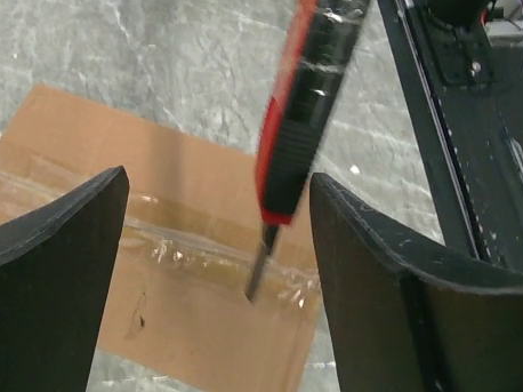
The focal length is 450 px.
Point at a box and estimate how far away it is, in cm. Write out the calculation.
Pixel: (179, 316)
Endpoints: (103, 348), (188, 136)
Size in the image = √((188 - 103)² + (348 - 136)²) = 228 px
Physical size ≈ 15.7 cm
Depth = focal length × physical size / size in the image = 450 × 15.7 / 228 = 31.0 cm
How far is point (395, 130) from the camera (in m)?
0.475
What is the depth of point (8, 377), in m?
0.077
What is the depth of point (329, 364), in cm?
37.4
